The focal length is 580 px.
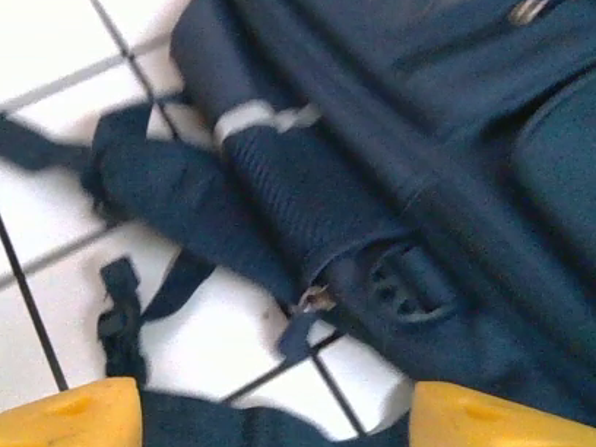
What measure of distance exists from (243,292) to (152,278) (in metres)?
0.043

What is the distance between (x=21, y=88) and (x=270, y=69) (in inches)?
5.94

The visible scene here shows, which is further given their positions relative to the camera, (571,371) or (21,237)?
(21,237)

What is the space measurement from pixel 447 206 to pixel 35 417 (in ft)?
0.571

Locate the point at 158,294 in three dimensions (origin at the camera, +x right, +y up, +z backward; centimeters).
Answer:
(-6.4, -3.2, -26.1)

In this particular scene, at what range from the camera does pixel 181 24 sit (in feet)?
0.950

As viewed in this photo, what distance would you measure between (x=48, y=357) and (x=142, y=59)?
6.83 inches

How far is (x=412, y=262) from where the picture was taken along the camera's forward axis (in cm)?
22.0

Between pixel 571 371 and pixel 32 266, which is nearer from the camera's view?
pixel 571 371

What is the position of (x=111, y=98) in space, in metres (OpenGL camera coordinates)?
(-0.104, 0.070, -0.314)

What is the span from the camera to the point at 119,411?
81 millimetres

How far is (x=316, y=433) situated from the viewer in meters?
0.234

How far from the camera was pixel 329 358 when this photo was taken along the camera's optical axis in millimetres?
252

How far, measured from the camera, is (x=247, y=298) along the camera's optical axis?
0.263 m

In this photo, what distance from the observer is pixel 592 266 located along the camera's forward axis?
0.201 metres

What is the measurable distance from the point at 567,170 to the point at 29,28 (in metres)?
0.305

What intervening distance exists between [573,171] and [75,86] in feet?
0.837

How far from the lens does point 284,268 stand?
0.779ft

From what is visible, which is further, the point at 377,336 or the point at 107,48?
the point at 107,48

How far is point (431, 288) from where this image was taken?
21.7 cm

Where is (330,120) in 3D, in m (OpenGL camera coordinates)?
(0.014, 0.044, -0.249)
